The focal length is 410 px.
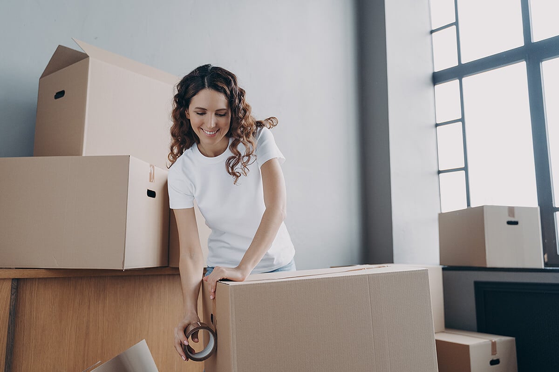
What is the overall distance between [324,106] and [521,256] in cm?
126

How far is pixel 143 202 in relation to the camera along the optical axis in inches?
44.9

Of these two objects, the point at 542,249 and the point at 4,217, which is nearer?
the point at 4,217

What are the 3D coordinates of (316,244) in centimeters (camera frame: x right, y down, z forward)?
(20, 32, 219)

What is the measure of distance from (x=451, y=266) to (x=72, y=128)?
1807 millimetres

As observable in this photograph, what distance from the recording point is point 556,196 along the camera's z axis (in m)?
2.15

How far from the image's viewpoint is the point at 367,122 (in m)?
2.58

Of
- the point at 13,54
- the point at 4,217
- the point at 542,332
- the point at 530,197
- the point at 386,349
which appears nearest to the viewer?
the point at 386,349

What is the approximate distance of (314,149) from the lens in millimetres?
2270

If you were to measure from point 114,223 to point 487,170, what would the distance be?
2.19m

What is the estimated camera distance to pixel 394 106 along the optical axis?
98.3 inches

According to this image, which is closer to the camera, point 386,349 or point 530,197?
point 386,349

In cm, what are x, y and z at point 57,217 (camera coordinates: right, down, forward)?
(-56, 8, 103)

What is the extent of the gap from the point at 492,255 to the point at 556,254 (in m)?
0.52

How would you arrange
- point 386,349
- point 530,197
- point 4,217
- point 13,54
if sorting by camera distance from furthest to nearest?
point 530,197 → point 13,54 → point 4,217 → point 386,349

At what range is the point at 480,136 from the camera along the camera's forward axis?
8.20 ft

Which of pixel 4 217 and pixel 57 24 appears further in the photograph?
pixel 57 24

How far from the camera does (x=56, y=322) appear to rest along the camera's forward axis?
1033mm

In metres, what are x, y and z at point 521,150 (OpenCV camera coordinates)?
(1.36, -0.20, 2.30)

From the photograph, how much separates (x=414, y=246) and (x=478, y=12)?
153cm

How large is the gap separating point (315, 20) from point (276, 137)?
0.82m

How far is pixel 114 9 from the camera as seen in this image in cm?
156

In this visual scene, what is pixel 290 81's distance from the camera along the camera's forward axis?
2.19m
